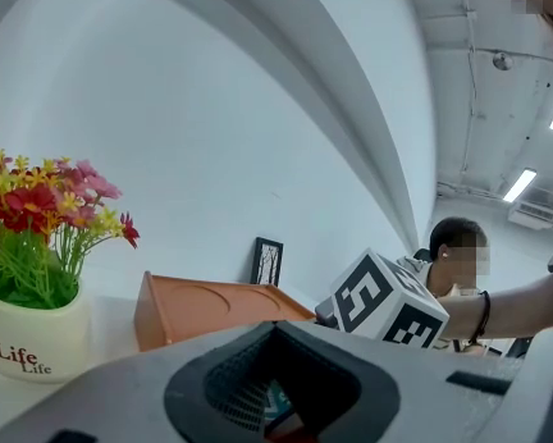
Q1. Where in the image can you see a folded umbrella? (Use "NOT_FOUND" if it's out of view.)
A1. NOT_FOUND

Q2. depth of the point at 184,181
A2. 38.7 cm

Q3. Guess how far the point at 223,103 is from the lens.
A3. 40.0 cm

